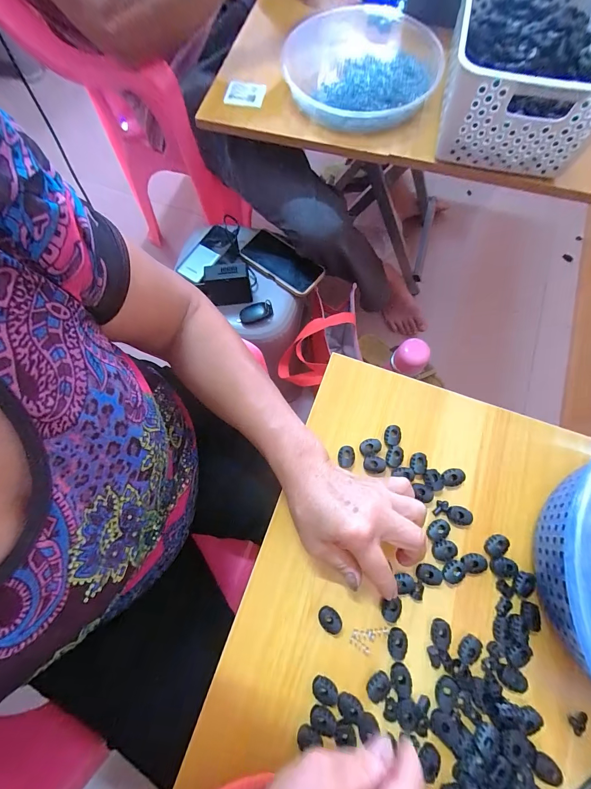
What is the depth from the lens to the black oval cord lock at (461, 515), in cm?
32.1
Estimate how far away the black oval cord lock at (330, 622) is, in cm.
29.5
